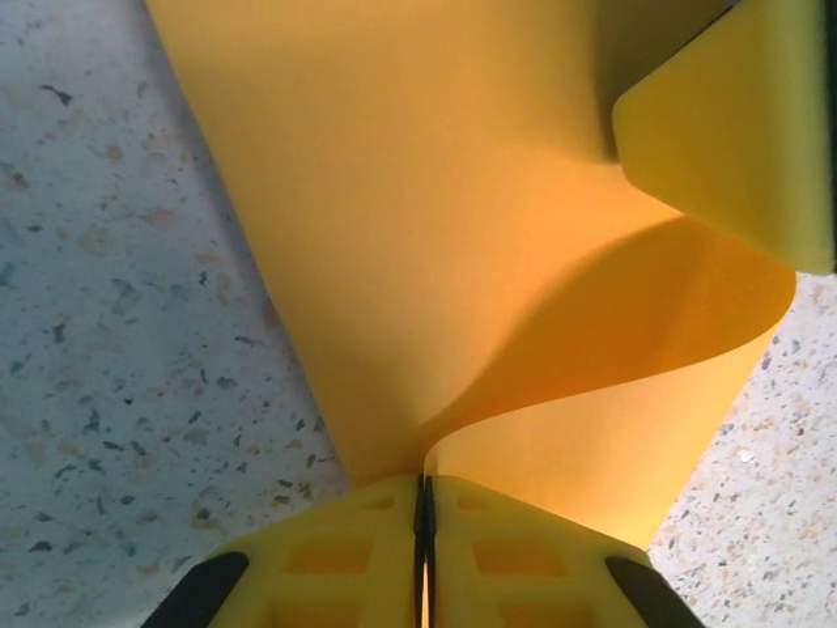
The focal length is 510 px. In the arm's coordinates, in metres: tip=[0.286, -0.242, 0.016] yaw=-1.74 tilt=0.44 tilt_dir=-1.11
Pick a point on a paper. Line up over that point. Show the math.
Paper: pixel (501, 313)
Going straight down, the gripper lands at: (424, 499)
Offset right in the image ≈ 0.013 m
Offset up in the image ≈ 0.035 m
Image right, in the arm's axes = (cos(yaw), sin(yaw)) = (cos(-1.74), sin(-1.74)) = (-0.168, -0.986)
Image up, in the arm's axes = (-sin(yaw), cos(yaw)) = (0.986, -0.168)
Move = offset right × image right + offset up × image up = 0.013 × (-0.168, -0.986) + 0.035 × (0.986, -0.168) = (0.032, -0.019) m
New position = tip + move = (0.286, -0.242) + (0.032, -0.019) = (0.318, -0.261) m
Length of the move = √(0.032² + (-0.019)²) = 0.037 m
Lined up to begin with (within 0.02 m)? 0.037 ≥ 0.02, so no
